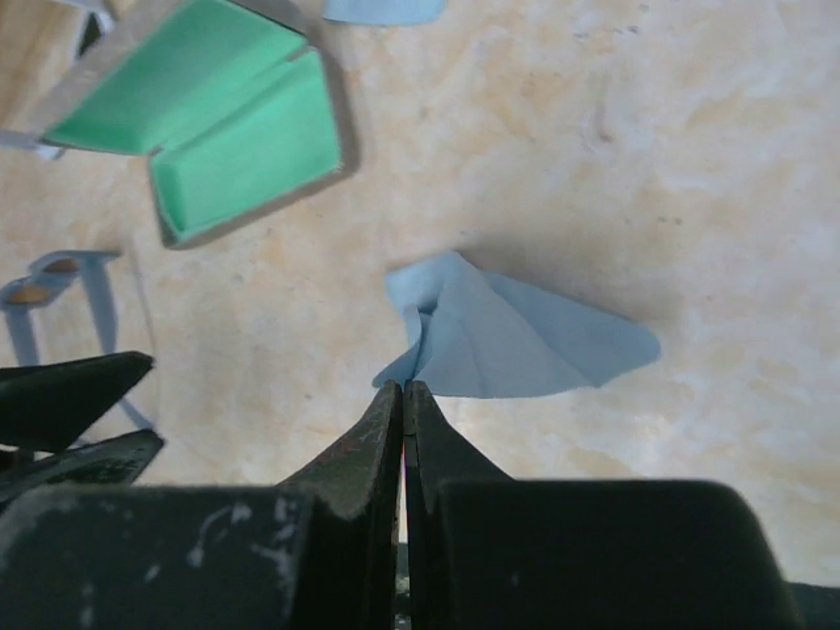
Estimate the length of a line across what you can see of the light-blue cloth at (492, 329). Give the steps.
Physical size ≈ 11.6 cm
Edge pixels: (403, 318), (659, 350)
Size in the image = √((659 - 403)² + (350 - 318)²) = 258 px
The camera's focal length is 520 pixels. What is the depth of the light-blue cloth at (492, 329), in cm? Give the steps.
Distance from the camera = focal length × physical size / size in the image = 520 × 11.6 / 258 = 23.4 cm
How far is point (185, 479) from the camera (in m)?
0.385
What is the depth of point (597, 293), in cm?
21.3
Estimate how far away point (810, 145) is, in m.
0.171
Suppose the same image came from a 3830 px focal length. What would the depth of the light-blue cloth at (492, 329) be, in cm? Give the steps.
Distance from the camera = focal length × physical size / size in the image = 3830 × 11.6 / 258 = 172.2 cm
